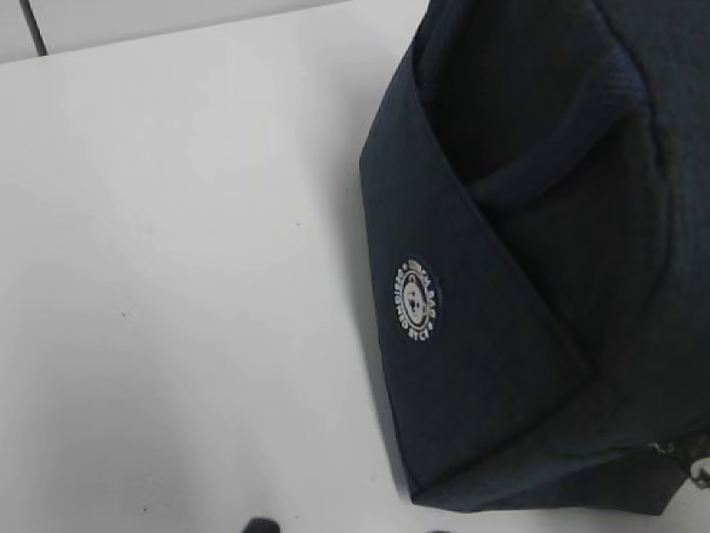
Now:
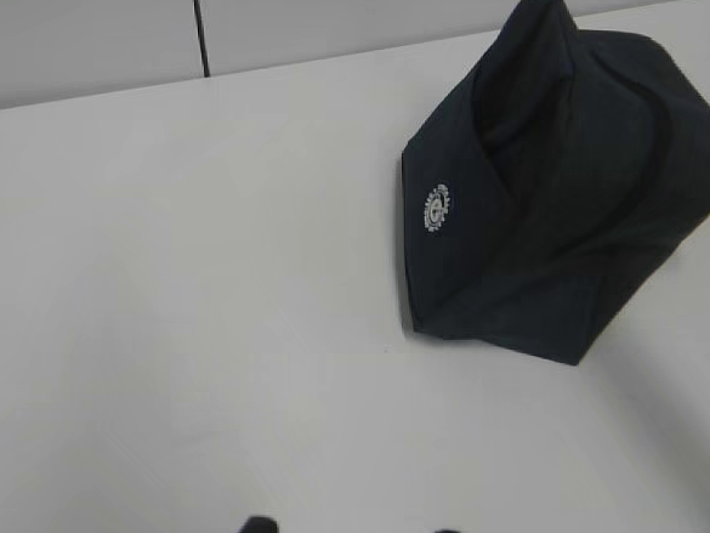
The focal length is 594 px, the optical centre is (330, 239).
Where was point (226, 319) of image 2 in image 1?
out of view
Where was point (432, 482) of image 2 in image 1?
out of view
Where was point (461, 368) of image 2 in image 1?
out of view
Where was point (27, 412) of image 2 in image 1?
out of view
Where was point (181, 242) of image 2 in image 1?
out of view
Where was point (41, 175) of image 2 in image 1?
out of view
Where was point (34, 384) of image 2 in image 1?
out of view
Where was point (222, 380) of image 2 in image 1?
out of view
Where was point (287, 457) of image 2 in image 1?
out of view
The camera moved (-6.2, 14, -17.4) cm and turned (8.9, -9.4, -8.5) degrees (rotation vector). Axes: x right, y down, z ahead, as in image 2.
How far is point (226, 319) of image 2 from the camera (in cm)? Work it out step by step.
Same point in image 1: out of view, so can't triangulate
Depth ≈ 39.5 cm
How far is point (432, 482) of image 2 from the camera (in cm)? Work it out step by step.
Same point in image 1: out of view, so can't triangulate
Depth ≈ 34.2 cm
